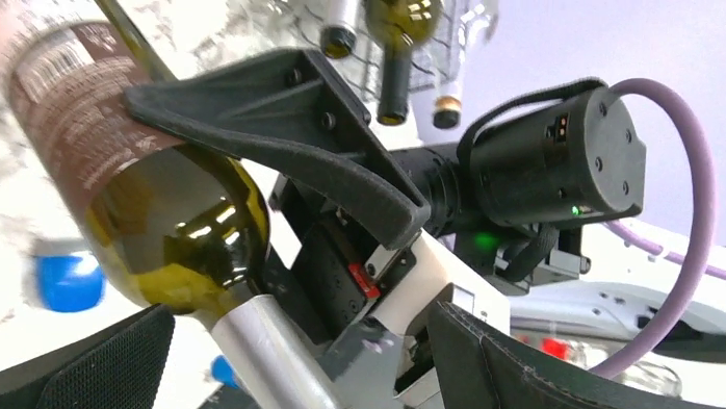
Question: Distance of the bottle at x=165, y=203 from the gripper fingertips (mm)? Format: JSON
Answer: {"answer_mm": 56}

